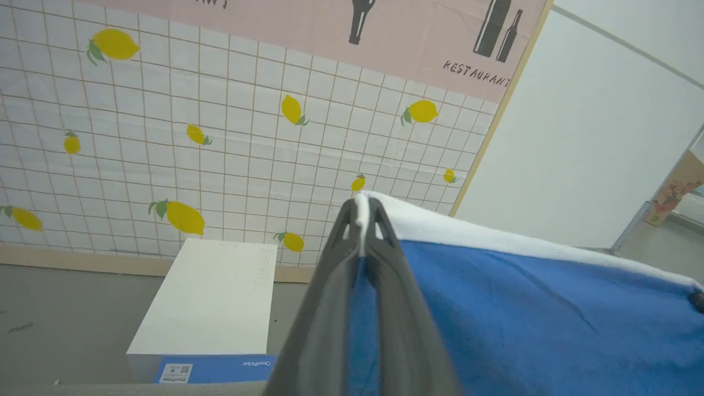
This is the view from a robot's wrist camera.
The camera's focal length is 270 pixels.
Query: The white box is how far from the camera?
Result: approx. 20.6 inches
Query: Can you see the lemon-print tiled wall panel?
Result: yes
